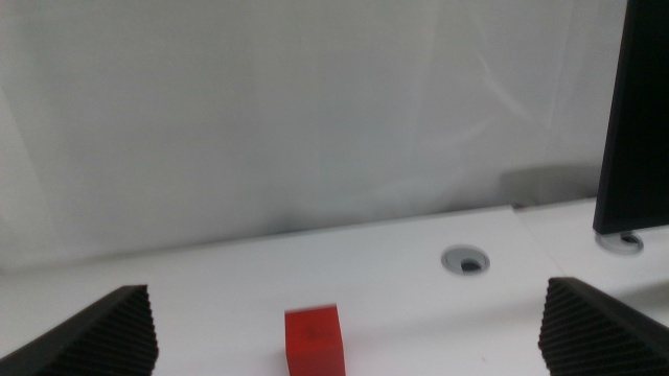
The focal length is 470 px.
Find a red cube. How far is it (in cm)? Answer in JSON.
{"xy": [315, 339], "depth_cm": 41.8}
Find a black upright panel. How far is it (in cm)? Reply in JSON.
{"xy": [639, 115], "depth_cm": 39.8}
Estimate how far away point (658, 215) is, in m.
0.45
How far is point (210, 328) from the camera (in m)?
0.50
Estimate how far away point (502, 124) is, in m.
0.64
